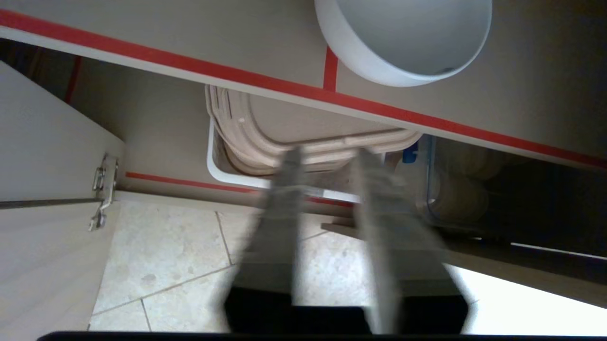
Input: Out of the spot at pixel (66, 79) and the spot at pixel (221, 39), which is closer in?
Output: The spot at pixel (221, 39)
Input: Calculate the distance from the spot at pixel (86, 130) to the spot at pixel (130, 186).
Output: Around 20.3 cm
Input: How far into the scene is the spot at pixel (86, 130), counting from the camera?
Output: Around 36.3 cm
Input: Can you estimate how far the spot at pixel (487, 49) is from the spot at pixel (221, 39)?
Output: Around 23.0 cm
Input: closer one? the spot at pixel (263, 161) / the spot at pixel (130, 186)
Output: The spot at pixel (263, 161)
Input: Taking depth into account, what's the distance between the spot at pixel (263, 161) and the spot at pixel (141, 249)?
Output: Around 43.8 cm
